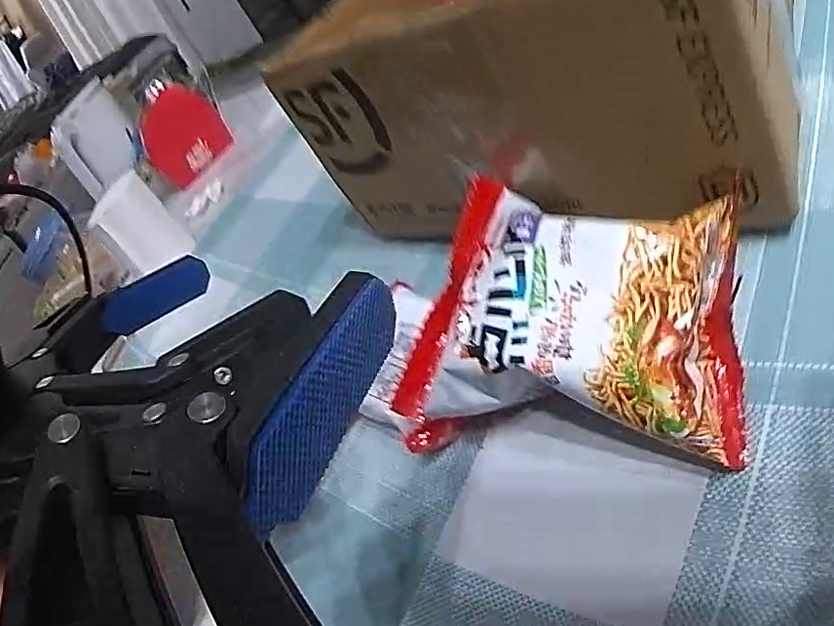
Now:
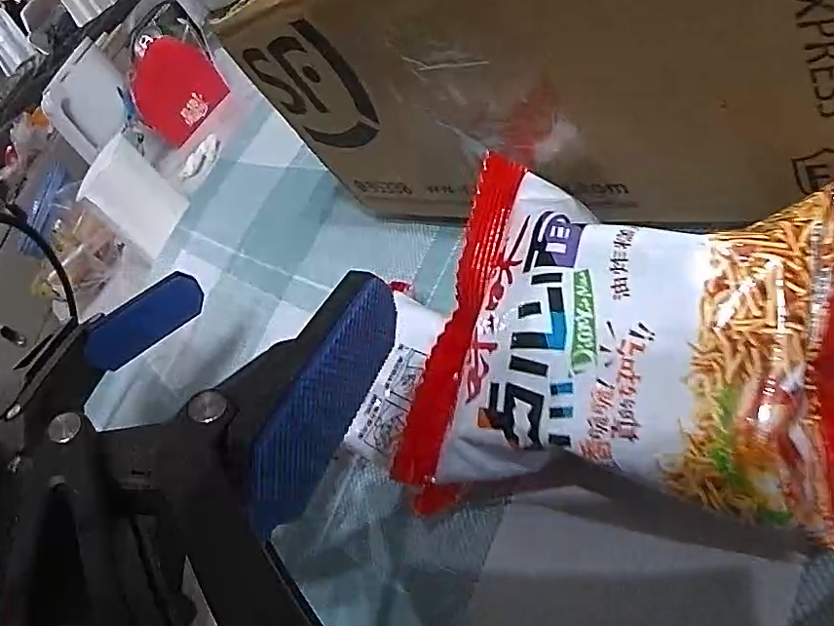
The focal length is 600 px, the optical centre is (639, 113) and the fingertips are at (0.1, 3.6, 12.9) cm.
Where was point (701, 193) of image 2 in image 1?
[631, 202]
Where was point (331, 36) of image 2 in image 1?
[362, 82]
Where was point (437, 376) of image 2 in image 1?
[430, 336]
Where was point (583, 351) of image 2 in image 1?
[537, 300]
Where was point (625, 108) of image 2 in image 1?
[577, 140]
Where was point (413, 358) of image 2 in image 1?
[411, 331]
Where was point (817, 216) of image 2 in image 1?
[713, 216]
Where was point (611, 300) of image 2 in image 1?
[559, 266]
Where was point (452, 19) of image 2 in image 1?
[455, 74]
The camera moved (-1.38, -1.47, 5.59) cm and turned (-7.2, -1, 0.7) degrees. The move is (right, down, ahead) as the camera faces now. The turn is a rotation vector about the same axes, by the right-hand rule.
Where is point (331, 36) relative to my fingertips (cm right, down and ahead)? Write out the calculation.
Match in image 1: (362, 82)
Lens distortion: too large to triangulate
Depth ≈ 15.4 cm
Right of the camera ≈ -8.8 cm
Down from the camera ≈ -2.2 cm
From the fingertips = (right, down, depth) − fingertips = (-8.8, -2.2, 15.4) − (0.1, 3.6, 12.9) = (-8.9, -5.8, 2.5) cm
Between the fingers? no
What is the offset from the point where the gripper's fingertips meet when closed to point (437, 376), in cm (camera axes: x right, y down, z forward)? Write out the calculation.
Match in image 1: (430, 336)
Lens distortion: significant, but it mostly cancels in the depth
Corrected for the turn = (430, 336) rotated by (7.2, 1, -0.7) degrees = (451, 255)
Shift in y = 255 − 376 = -121 px
Pixels from centre = 255 − 113 = 142 px
Depth = (focal length × move down − pixels from centre × move ahead) / shift = (600 × (-1.47) − 142 × 5.59) / (-121) = (-882 − 793.78) / (-121) = -1675.78 / (-121) = 13.8 cm
Right of the camera ≈ -5.2 cm
Down from the camera ≈ 6.8 cm
From the fingertips = (right, down, depth) − fingertips = (-5.2, 6.8, 13.8) − (0.1, 3.6, 12.9) = (-5.3, 3.2, 0.9) cm
Between the fingers? no
